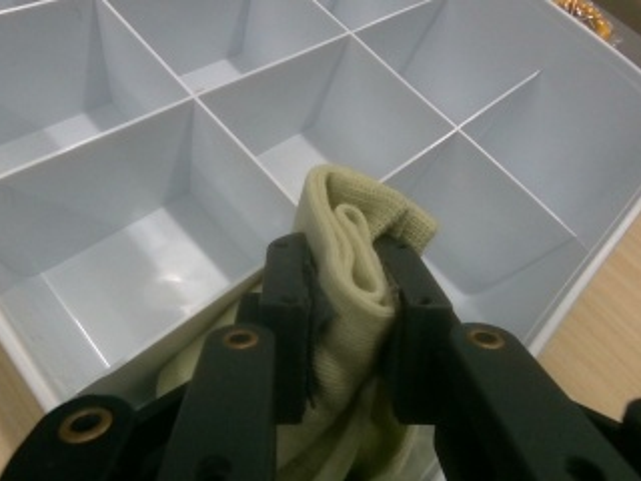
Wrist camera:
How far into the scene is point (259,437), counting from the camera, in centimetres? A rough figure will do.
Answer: approx. 5 centimetres
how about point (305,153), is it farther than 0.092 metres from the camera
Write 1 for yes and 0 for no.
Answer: 1
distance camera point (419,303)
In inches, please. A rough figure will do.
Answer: approx. 3 inches
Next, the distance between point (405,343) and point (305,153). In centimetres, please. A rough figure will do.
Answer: approx. 16 centimetres
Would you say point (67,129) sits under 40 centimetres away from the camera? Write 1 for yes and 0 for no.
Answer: 1
